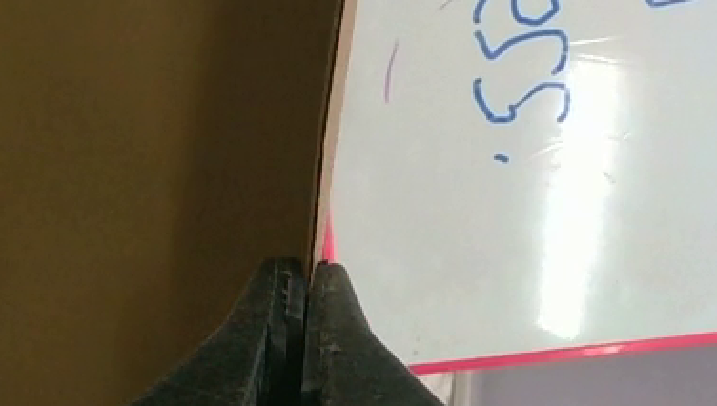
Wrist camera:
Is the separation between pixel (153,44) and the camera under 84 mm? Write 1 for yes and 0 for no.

0

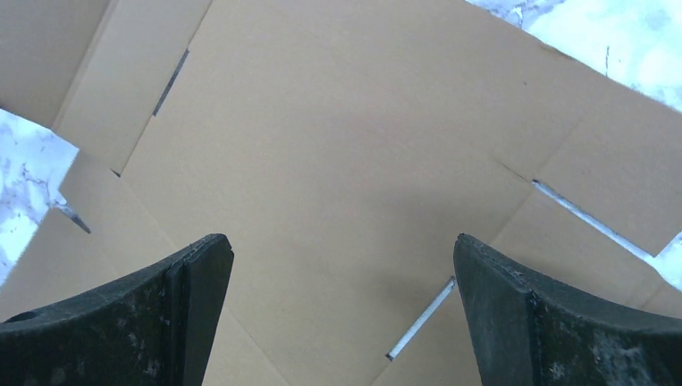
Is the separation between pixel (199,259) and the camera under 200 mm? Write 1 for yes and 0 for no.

1

